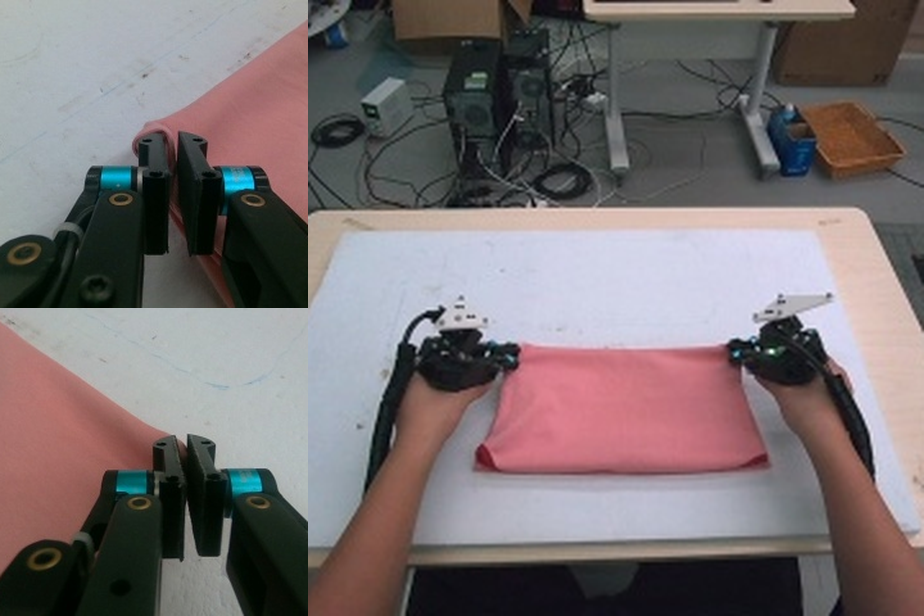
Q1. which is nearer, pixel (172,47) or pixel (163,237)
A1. Pixel (163,237)

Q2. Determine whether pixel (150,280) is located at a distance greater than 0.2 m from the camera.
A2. No

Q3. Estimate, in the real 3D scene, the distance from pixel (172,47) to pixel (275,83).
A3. 0.072 m

